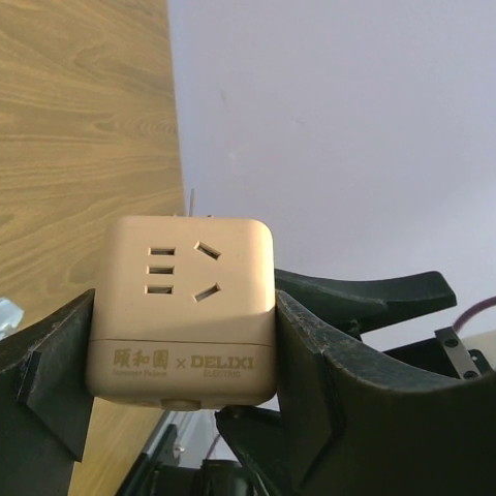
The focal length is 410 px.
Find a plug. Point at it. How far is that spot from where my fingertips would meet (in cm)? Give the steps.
Where the fingertips would meet: pixel (186, 297), depth ≈ 14.9 cm
Plug: pixel (182, 340), depth ≈ 11.5 cm
Ahead = object depth - fingertip depth = 11.5 - 14.9 = -3.4 cm
Right of the fingertips ≈ 0.0 cm
Down from the fingertips ≈ 0.8 cm
Total distance = √(ahead² + right² + down²) = √((-3.4)² + 0.0² + 0.8²) = 3.5 cm
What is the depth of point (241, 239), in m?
0.131
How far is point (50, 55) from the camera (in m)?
0.353
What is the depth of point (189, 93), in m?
0.696
